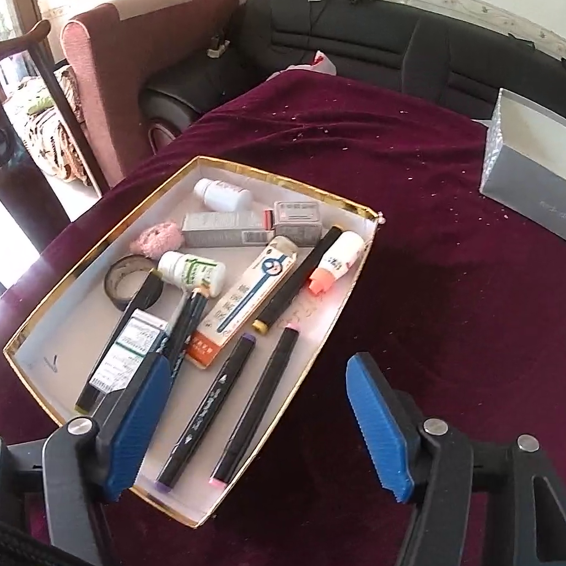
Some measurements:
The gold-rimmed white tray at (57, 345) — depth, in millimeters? Looks like 286 millimeters.
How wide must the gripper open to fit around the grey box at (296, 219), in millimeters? About 46 millimeters.
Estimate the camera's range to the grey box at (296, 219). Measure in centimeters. 32.5 centimeters.
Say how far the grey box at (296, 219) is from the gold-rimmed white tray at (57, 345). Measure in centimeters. Around 26.5 centimeters, point to point.
